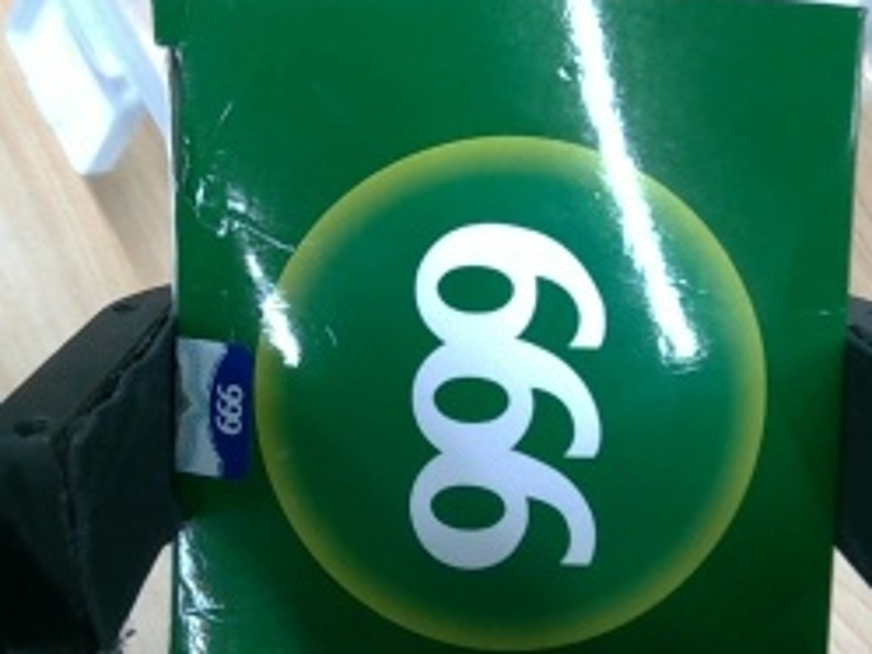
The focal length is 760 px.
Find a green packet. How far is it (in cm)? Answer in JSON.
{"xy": [516, 197], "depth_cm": 7.9}
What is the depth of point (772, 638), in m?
0.083
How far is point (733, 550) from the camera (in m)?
0.082
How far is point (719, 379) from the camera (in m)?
0.080
